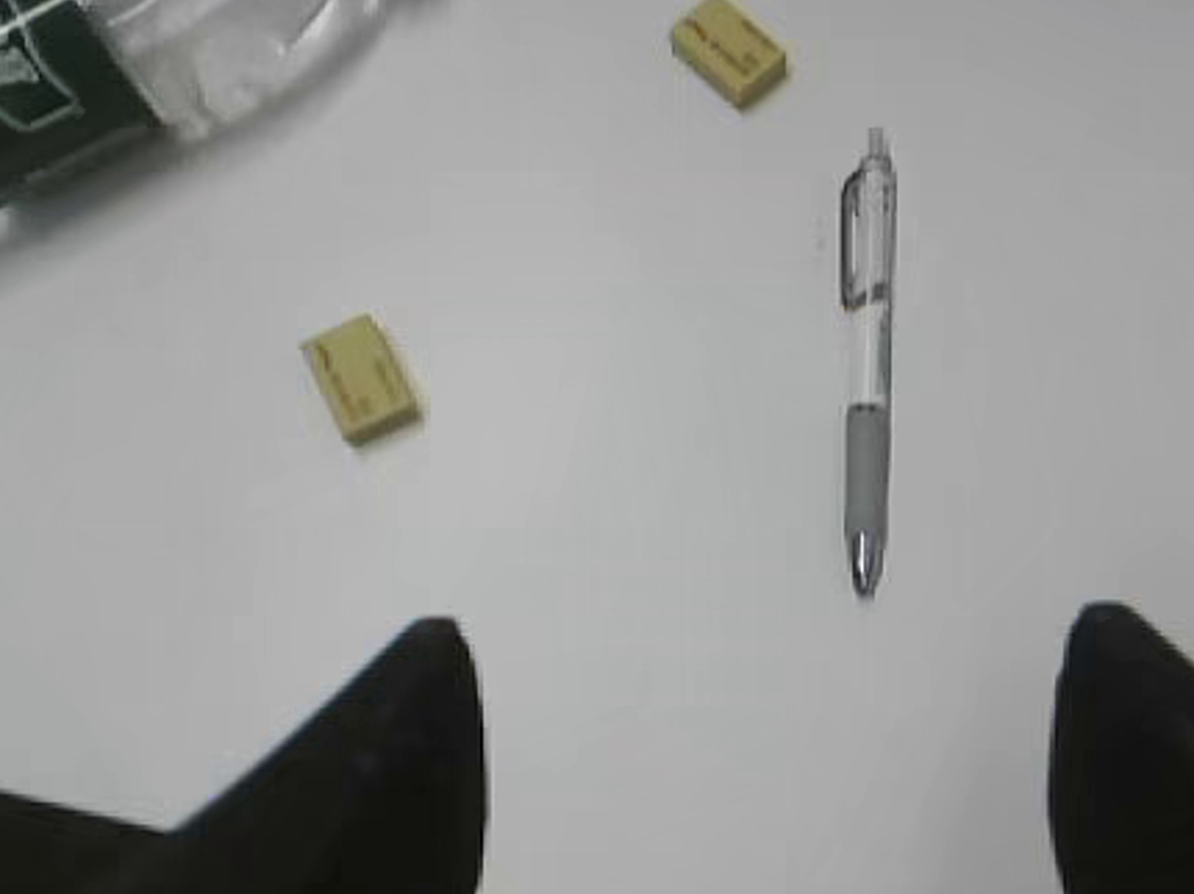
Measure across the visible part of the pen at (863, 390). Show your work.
Physical size: about 14.3 cm
Endpoints: (858, 595), (871, 134)
Apparent size = sqrt((871 - 858)^2 + (595 - 134)^2) = 461 px
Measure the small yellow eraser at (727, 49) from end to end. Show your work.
Physical size: about 3.4 cm
Endpoints: (689, 15), (770, 87)
Apparent size = sqrt((770 - 689)^2 + (87 - 15)^2) = 108 px
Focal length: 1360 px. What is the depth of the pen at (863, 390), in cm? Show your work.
Distance = focal length * physical size / apparent size = 1360 * 14.3 / 461 = 42.2 cm
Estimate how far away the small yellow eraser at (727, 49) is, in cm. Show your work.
Distance = focal length * physical size / apparent size = 1360 * 3.4 / 108 = 42.8 cm
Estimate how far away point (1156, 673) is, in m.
0.10
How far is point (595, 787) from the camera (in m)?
0.36
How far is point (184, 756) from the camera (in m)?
0.36
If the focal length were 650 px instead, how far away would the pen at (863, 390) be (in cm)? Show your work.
Distance = focal length * physical size / apparent size = 650 * 14.3 / 461 = 20.2 cm
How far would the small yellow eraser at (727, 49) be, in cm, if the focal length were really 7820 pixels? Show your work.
Distance = focal length * physical size / apparent size = 7820 * 3.4 / 108 = 246.2 cm
